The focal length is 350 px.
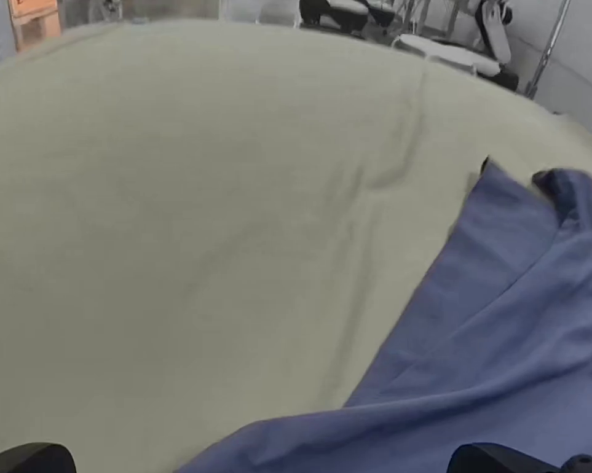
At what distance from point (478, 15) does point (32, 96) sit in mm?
2763

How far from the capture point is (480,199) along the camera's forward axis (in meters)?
0.31

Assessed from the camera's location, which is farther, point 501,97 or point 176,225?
point 501,97

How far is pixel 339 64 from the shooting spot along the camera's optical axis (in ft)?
1.99

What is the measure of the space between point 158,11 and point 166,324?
15.124 ft

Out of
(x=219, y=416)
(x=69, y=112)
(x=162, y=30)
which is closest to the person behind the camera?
(x=219, y=416)

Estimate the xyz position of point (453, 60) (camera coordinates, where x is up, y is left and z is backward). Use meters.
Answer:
(0.667, -0.592, -1.136)

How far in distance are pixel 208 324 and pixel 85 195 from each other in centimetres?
15.3

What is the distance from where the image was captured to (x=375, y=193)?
29.6 centimetres

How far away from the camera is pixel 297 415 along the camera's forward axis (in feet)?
0.45

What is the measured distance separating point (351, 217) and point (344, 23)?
3.63m

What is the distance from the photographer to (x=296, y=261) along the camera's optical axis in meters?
0.22

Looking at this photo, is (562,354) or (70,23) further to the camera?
(70,23)

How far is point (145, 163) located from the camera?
0.906ft

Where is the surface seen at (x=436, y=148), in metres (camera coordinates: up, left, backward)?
(0.108, -0.169, -0.398)

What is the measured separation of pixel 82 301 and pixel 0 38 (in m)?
2.74

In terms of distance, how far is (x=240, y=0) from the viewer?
4.46 m

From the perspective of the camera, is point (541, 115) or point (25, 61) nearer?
point (25, 61)

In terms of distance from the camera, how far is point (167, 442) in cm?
12.4

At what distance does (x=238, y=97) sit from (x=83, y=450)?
0.40 metres

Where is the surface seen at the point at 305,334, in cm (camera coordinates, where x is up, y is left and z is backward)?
(-5.2, -0.5, -18.0)

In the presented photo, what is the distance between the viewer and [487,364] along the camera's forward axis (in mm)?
176

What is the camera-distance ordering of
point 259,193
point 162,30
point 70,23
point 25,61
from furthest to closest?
point 70,23, point 162,30, point 25,61, point 259,193
